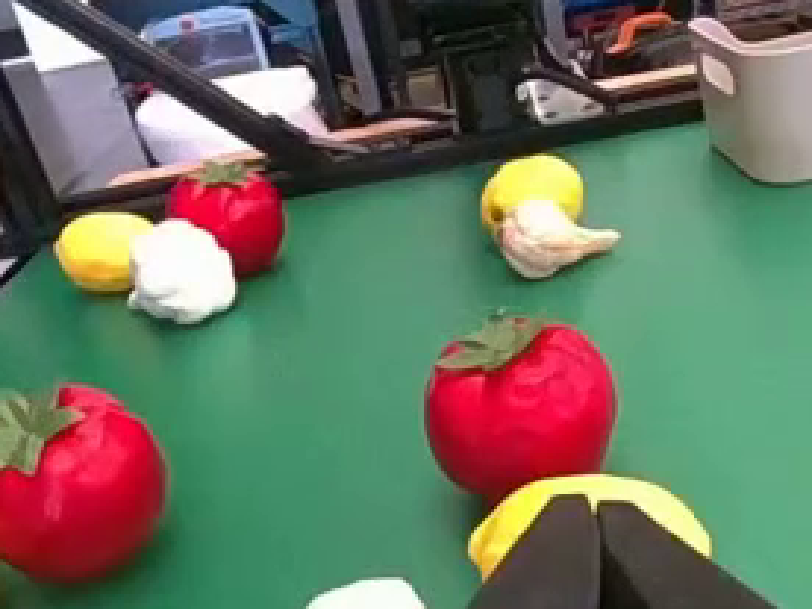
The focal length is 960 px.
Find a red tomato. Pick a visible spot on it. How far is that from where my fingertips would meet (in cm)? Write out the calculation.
Where the fingertips would meet: pixel (599, 536), depth: about 10.9 cm
Red tomato: pixel (228, 201), depth: about 56.2 cm
Ahead = object depth - fingertip depth = 56.2 - 10.9 = 45.3 cm
Right of the fingertips: about -17.4 cm
Down from the fingertips: about -12.0 cm
Straight-line distance = sqrt(ahead^2 + right^2 + down^2) = sqrt(45.3^2 + (-17.4)^2 + (-12.0)^2) = 50.0 cm
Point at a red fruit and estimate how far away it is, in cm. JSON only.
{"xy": [66, 466], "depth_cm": 32.2}
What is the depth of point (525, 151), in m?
0.724
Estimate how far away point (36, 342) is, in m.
0.567
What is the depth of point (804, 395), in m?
0.382
